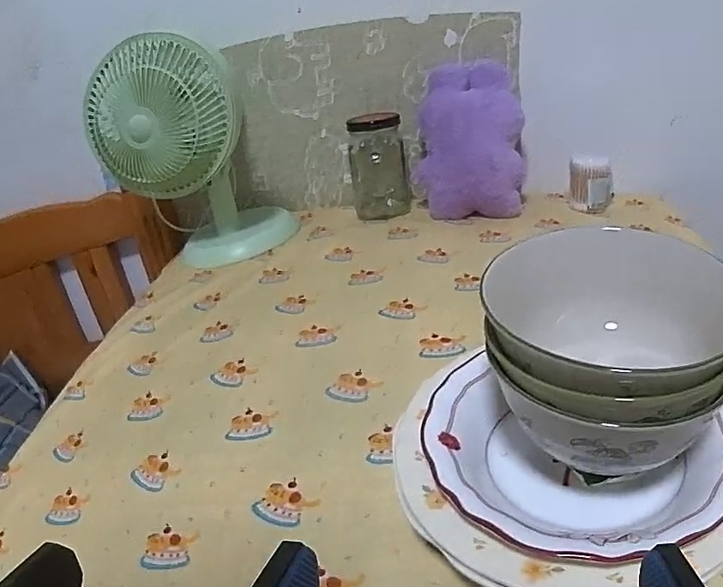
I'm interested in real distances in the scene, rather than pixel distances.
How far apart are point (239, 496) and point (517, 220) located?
0.486m

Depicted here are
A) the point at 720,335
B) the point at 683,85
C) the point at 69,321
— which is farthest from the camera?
the point at 69,321

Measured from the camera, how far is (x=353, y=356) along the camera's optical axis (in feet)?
1.404

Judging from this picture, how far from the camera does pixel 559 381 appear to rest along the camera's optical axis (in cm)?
18.4

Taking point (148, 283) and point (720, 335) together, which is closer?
point (720, 335)

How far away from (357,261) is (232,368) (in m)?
0.206

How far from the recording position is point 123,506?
323 mm

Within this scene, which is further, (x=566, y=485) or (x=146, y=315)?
(x=146, y=315)

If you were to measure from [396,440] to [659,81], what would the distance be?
0.665 m

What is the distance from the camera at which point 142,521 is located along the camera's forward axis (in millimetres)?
308

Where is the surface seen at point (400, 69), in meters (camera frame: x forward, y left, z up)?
(0.703, -0.040, 0.319)

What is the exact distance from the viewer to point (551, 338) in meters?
0.248

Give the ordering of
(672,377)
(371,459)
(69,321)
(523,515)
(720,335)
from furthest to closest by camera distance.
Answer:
(69,321), (371,459), (523,515), (720,335), (672,377)

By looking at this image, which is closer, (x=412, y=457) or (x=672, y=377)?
(x=672, y=377)

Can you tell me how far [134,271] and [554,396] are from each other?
863mm

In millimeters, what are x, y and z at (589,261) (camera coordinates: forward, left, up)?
(259, -117, 20)

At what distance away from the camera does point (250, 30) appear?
0.702m

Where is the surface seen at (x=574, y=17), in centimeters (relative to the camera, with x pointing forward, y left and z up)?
(62.5, -26.2, 40.1)

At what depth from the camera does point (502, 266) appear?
25.1 centimetres

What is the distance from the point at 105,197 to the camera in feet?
2.669

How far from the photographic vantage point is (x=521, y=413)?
0.701 ft

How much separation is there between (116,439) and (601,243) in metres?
0.381

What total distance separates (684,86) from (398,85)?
411mm
